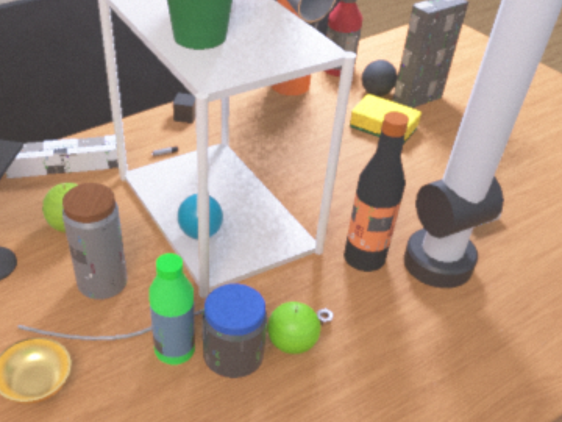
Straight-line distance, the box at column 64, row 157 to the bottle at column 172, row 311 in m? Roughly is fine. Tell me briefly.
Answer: ~0.44 m
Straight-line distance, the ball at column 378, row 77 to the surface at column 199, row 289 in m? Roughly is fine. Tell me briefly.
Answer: ~0.58 m
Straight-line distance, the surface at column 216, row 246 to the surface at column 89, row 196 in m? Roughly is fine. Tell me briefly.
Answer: ~0.22 m
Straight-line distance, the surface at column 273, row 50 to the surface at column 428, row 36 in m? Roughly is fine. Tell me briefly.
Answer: ~0.50 m
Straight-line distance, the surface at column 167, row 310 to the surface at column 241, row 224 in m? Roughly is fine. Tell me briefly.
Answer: ~0.28 m
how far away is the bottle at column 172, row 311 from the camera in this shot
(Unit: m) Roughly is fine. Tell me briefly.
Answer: Roughly 0.74 m from the viewpoint.
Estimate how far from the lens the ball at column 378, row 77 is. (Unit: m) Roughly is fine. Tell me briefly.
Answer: 1.27 m, roughly.
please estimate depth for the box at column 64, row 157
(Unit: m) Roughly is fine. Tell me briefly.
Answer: About 1.06 m.
